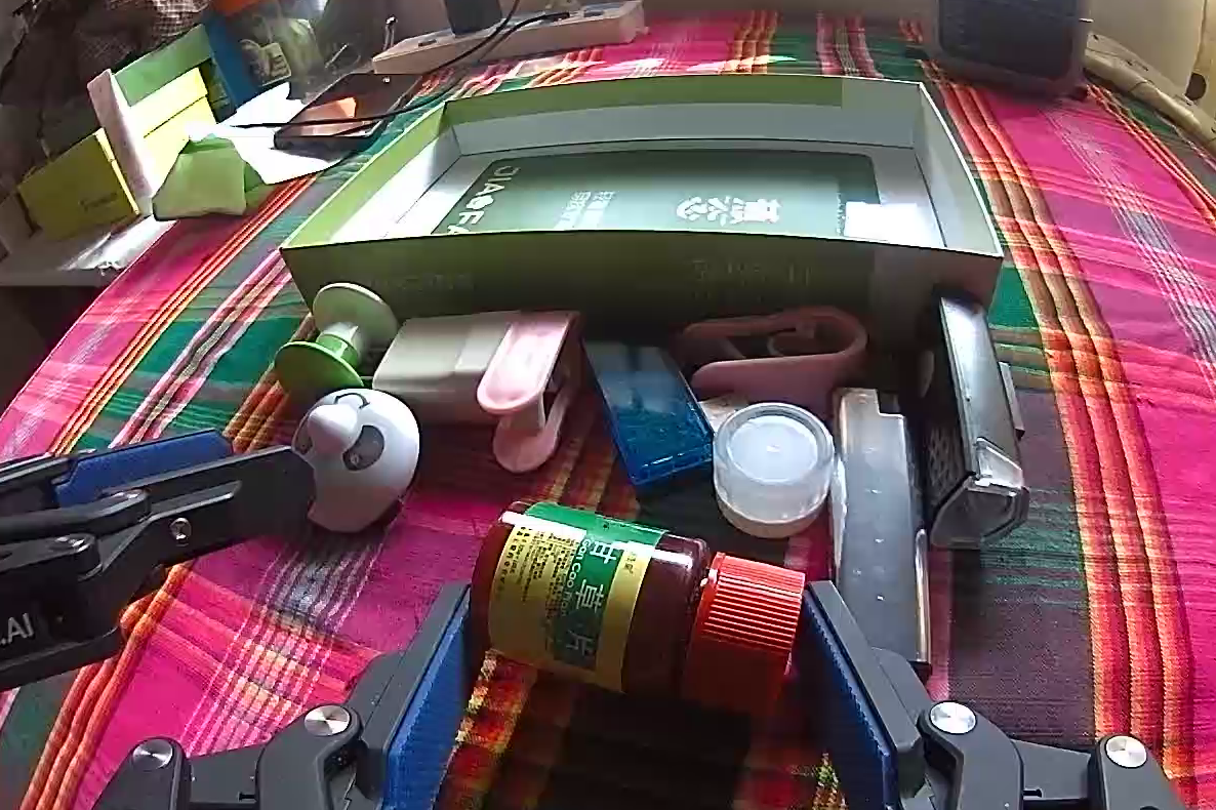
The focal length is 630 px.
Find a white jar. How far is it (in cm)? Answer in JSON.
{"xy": [773, 466], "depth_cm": 13.4}
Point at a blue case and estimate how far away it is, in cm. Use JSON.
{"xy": [652, 415], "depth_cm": 15.2}
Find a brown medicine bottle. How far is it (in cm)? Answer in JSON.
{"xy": [594, 603], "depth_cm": 10.2}
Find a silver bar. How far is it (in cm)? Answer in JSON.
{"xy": [878, 507], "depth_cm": 13.3}
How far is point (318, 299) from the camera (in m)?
0.187
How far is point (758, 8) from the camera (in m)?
0.508
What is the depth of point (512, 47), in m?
0.465
